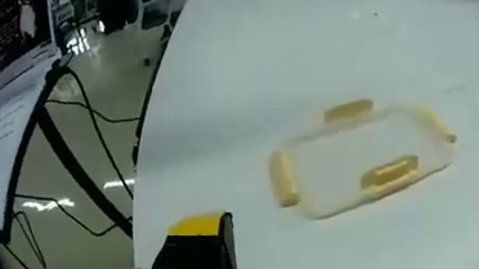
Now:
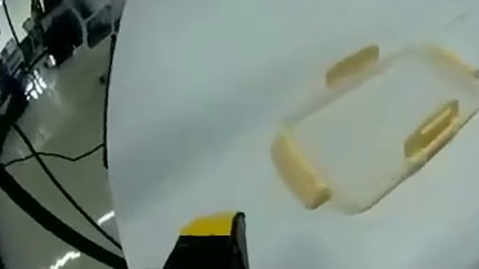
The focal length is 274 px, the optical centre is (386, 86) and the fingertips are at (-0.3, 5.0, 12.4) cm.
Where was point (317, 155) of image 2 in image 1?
[300, 172]
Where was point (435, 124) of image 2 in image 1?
[390, 170]
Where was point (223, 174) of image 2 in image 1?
[228, 169]
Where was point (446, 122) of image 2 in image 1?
[402, 171]
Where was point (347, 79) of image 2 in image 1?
[341, 120]
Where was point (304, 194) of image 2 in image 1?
[281, 197]
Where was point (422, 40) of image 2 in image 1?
[416, 102]
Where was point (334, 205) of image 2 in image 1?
[299, 209]
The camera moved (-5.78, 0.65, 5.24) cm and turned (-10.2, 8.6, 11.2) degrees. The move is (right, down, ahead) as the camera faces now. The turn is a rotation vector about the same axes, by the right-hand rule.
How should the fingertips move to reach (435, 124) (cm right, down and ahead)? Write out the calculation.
In image 1: (390, 170)
Lens distortion: small
Without the rotation = (390, 170) rotated by (10.2, -8.6, -11.2) degrees = (361, 121)
Shift in x = 361 - 435 = -74 px
Pixels from centre = 361 - 386 = -25 px
Depth = (focal length × move right - pixels from centre × move ahead) / shift = (274 × (-5.78) - (-25) × 5.24) / (-74) = (-1583.72 - (-131)) / (-74) = -1452.72 / (-74) = 19.6 cm
Right of the camera = (x - centre x) × depth / focal length = (435 - 386) × 19.6 / 274 = 3.5 cm
Down from the camera = (y - centre y) × depth / focal length = (124 - 86) × 19.6 / 274 = 2.7 cm
Offset = (right, down, depth) - fingertips = (3.5, 2.7, 19.6) - (-0.3, 5.0, 12.4) = (3.8, -2.3, 7.2) cm
Between the fingers? no
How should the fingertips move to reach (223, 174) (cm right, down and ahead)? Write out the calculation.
In image 1: (228, 169)
Lens distortion: large, but it has little effect on this depth
Without the rotation = (228, 169) rotated by (10.2, -8.6, -11.2) degrees = (194, 158)
Shift in x = 194 - 223 = -29 px
Pixels from centre = 194 - 386 = -192 px
Depth = (focal length × move right - pixels from centre × move ahead) / shift = (274 × (-5.78) - (-192) × 5.24) / (-29) = (-1583.72 - (-1006.08)) / (-29) = -577.64 / (-29) = 19.9 cm
Right of the camera ≈ -14.3 cm
Down from the camera ≈ 7.8 cm
Offset = (right, down, depth) - fingertips = (-14.3, 7.8, 19.9) - (-0.3, 5.0, 12.4) = (-14.0, 2.8, 7.5) cm
Between the fingers? no
